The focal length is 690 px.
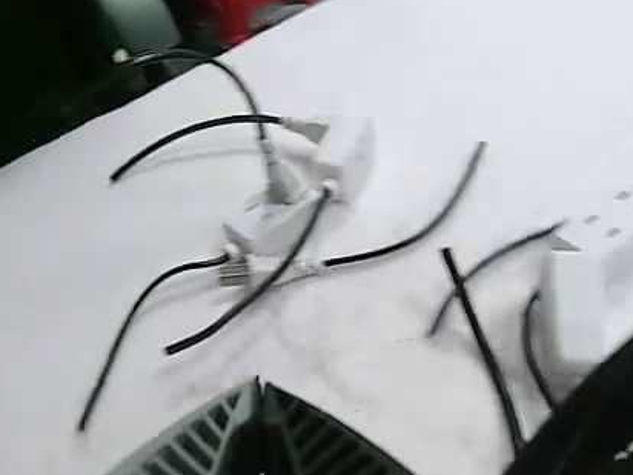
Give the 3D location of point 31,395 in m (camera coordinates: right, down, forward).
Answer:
(-0.143, 0.080, 0.345)

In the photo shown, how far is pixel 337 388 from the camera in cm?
30.3

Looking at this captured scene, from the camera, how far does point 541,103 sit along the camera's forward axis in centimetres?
40.4

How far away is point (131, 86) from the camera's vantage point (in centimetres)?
61.6

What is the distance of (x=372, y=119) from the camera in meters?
0.435

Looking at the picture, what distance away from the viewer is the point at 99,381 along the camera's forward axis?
33.8cm

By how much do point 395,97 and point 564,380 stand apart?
0.228 metres

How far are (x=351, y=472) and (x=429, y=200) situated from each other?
281 mm

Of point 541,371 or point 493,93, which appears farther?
point 493,93

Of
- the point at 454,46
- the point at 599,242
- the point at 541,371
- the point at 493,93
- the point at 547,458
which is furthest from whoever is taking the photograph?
the point at 454,46

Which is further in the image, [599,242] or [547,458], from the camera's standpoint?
[599,242]

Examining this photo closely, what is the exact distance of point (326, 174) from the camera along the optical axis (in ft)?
1.287

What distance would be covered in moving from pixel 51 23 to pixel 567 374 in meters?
0.479

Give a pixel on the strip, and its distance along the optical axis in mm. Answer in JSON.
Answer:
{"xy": [598, 257], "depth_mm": 307}

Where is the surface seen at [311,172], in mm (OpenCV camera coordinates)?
(-3, -38, 406)

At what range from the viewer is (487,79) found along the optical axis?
0.434m

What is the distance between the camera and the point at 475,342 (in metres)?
0.302

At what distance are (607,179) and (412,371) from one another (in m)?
0.144
